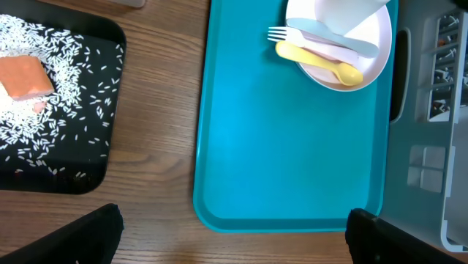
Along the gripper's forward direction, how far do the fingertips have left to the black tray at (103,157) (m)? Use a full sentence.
The gripper's remaining advance to be level with the black tray at (103,157) is 0.169 m.
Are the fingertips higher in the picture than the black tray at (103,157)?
No.
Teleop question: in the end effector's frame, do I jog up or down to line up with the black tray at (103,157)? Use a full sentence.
For pointing at the black tray at (103,157), the required vertical shift in the gripper's own frame is down.
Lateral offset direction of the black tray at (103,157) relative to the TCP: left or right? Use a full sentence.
In this image, the black tray at (103,157) sits on the gripper's left.
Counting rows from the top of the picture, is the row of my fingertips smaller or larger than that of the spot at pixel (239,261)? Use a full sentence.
The row number is smaller for the fingertips.
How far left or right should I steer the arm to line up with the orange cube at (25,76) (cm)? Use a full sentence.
Compared with the fingertips, the orange cube at (25,76) sits off to the side by 21.4 cm left.
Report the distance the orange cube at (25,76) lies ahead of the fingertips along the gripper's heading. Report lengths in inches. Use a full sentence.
Looking down the gripper's axis, the fingertips are behind the orange cube at (25,76) by 6.7 in.
